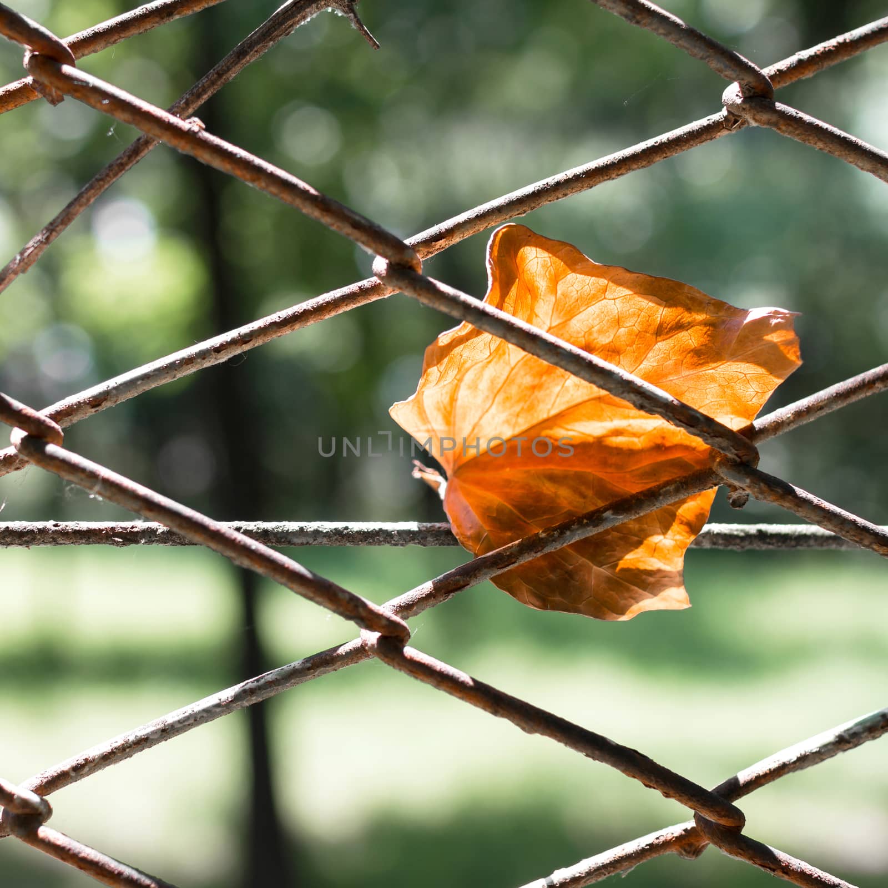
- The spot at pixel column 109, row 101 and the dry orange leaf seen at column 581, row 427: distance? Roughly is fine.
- 0.08 meters.
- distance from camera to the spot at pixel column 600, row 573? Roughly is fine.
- 0.17 meters.
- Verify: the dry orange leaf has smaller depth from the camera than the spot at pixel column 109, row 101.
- No.
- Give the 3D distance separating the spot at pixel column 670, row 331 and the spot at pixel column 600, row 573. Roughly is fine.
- 0.04 meters.
